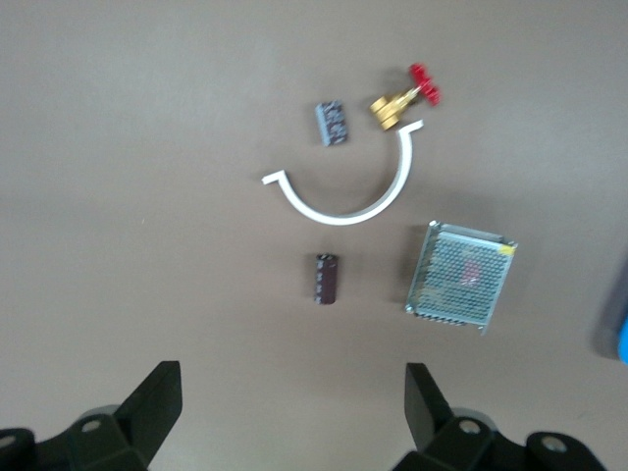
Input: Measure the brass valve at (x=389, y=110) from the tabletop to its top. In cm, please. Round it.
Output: 4 centimetres
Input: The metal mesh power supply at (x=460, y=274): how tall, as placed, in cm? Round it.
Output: 4 centimetres
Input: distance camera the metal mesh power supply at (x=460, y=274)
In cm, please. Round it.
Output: 48 centimetres
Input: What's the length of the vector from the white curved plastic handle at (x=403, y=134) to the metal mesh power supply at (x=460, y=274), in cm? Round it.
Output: 19 centimetres
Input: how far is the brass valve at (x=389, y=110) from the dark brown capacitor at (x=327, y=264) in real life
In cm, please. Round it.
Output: 20 centimetres
